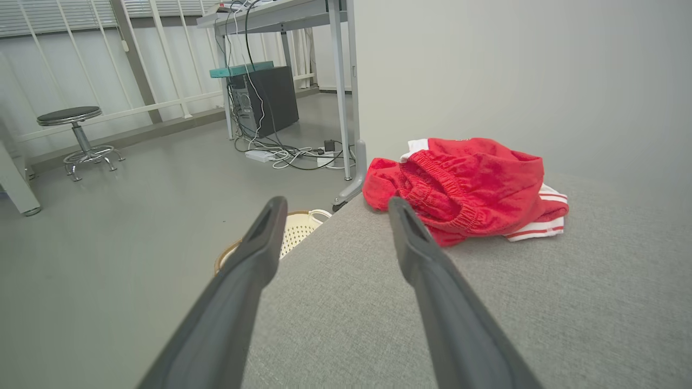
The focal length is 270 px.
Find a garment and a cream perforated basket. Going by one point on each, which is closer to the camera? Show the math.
Garment: at (467, 181), depth ~ 28.8 cm
Cream perforated basket: at (301, 220), depth ~ 80.1 cm
Compare the depths: 28.8 < 80.1
Answer: garment
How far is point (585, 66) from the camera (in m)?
0.553
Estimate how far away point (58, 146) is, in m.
1.941
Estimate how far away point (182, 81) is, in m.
2.354
